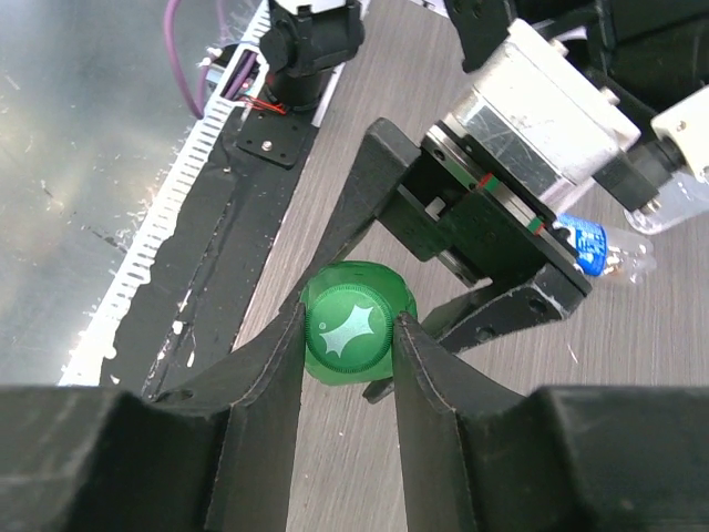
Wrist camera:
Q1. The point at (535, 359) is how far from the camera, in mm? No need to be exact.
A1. 499 millimetres

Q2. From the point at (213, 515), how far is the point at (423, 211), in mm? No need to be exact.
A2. 173 millimetres

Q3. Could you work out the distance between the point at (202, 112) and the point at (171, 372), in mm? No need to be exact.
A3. 285 millimetres

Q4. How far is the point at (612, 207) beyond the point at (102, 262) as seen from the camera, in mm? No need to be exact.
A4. 179 millimetres

